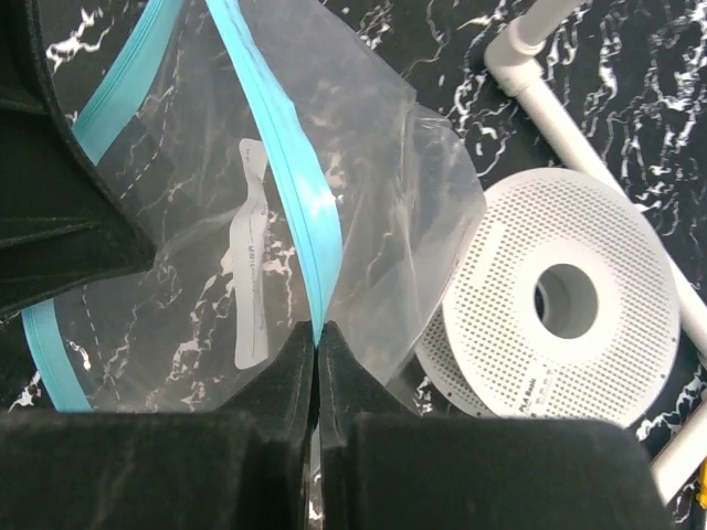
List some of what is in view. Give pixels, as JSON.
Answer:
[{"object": "zipper", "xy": [289, 188]}]

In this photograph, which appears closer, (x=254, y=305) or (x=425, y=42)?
(x=254, y=305)

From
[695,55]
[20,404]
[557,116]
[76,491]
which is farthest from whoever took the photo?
[695,55]

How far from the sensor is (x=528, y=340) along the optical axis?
1.120 ft

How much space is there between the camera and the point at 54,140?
0.131m

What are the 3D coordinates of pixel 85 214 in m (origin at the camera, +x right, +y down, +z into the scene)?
(-0.089, -0.017, 0.154)

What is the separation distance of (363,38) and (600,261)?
263mm

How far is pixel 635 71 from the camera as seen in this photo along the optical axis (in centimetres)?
49.6

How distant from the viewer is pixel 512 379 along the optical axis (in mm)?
333

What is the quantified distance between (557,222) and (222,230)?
0.248m

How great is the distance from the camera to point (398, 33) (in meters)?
0.424

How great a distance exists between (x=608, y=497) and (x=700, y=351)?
518 millimetres

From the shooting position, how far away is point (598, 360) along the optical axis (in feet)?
1.165

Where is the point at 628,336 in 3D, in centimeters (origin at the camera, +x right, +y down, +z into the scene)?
(20.3, 5.3, 36.6)

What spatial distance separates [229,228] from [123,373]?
5.04 inches

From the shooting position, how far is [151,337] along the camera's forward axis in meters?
0.332

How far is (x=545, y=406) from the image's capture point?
0.338m
